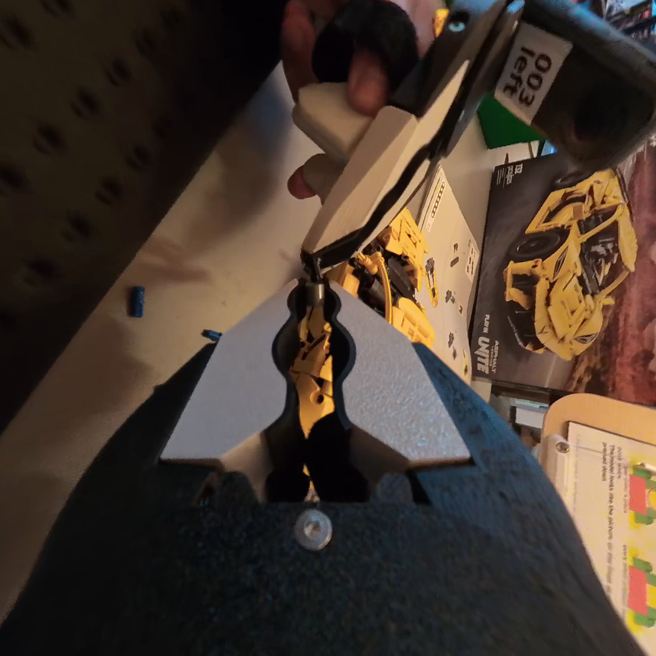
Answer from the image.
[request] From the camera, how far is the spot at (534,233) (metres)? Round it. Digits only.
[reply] 0.49
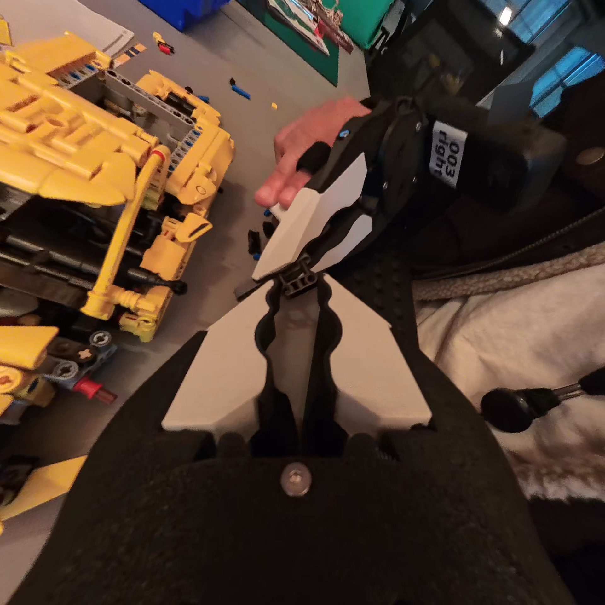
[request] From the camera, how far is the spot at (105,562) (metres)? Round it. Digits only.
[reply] 0.04
